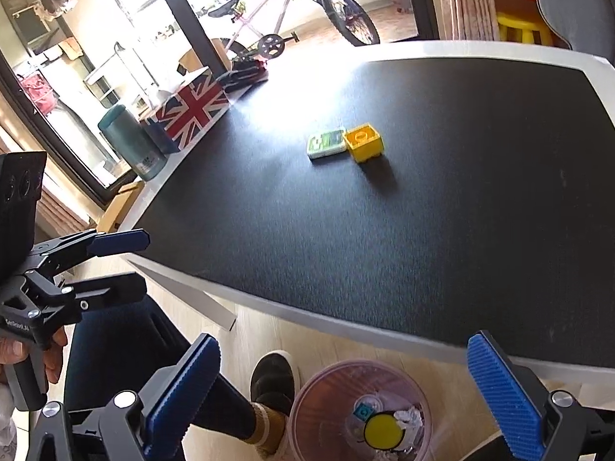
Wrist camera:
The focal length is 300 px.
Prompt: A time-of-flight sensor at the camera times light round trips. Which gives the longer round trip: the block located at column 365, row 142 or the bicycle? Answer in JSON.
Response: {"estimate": "the bicycle"}

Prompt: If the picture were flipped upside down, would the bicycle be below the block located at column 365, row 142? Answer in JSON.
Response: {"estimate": "yes"}

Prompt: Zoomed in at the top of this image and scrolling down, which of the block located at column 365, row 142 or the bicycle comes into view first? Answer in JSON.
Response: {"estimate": "the bicycle"}

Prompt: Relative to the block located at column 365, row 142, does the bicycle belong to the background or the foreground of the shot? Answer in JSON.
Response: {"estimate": "the background"}

